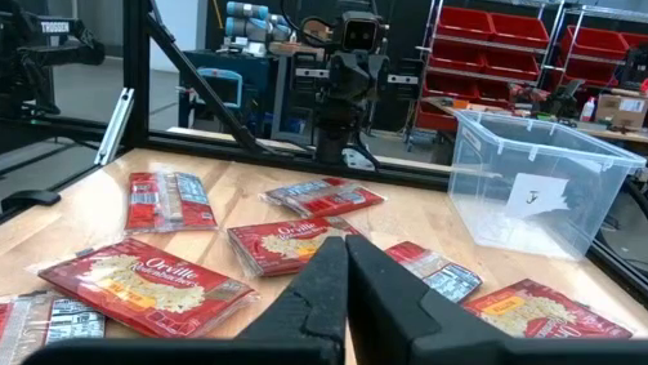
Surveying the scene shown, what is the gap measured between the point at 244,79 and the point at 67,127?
2.016 metres

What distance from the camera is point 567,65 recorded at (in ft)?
14.320

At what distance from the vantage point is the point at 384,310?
0.070 m

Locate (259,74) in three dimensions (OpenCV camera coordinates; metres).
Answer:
(-0.420, -0.698, 2.673)

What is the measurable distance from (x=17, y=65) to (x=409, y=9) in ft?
14.170

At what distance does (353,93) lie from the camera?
0.571m

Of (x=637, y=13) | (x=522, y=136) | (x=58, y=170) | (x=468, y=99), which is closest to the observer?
(x=522, y=136)

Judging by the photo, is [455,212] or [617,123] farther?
[617,123]

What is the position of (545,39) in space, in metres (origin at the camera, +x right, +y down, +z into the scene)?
(2.223, -1.440, 4.296)

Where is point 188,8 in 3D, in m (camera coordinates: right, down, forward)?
(-1.647, -2.110, 4.946)

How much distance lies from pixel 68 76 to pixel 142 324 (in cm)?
577.0

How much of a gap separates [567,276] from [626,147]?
3.582 meters

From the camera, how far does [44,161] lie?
2.772 metres

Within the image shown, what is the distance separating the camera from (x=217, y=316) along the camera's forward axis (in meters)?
0.329

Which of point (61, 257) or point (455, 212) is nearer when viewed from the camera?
point (61, 257)

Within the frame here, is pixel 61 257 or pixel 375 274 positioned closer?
pixel 375 274

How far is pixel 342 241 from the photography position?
0.102 m

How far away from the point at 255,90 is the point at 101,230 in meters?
2.370

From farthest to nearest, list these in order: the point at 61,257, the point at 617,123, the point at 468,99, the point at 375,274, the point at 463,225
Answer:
the point at 468,99
the point at 617,123
the point at 463,225
the point at 61,257
the point at 375,274

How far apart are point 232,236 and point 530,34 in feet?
15.427

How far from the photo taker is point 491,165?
0.527 m

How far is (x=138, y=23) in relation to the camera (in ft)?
2.204

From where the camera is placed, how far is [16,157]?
2.753 m
